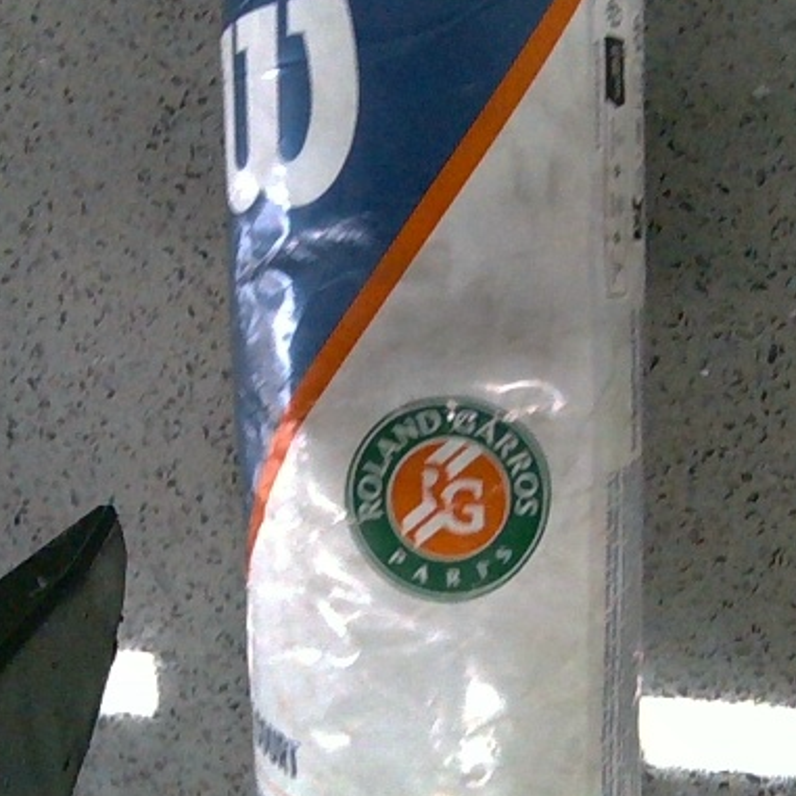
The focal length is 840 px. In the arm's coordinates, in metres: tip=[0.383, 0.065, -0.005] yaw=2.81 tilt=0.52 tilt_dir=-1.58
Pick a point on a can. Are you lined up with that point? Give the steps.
Can: pixel (431, 47)
Where the gripper would land: (463, 506)
Offset right in the picture ≈ -0.005 m
Offset up in the picture ≈ 0.062 m
Picture right, in the arm's axes = (cos(yaw), sin(yaw)) = (cos(2.81), sin(2.81)) = (-0.946, 0.326)
Picture up, in the arm's axes = (-sin(yaw), cos(yaw)) = (-0.326, -0.946)
Move = offset right · picture right + offset up · picture up = -0.005 · (-0.946, 0.326) + 0.062 · (-0.326, -0.946) = (-0.015, -0.060) m
Goal = tip + move = (0.383, 0.065) + (-0.015, -0.060) = (0.368, 0.005) m
Length of the move = √((-0.015)² + (-0.060)²) = 0.062 m
Lined up (within 0.02 m)? 0.062 ≥ 0.02, so no
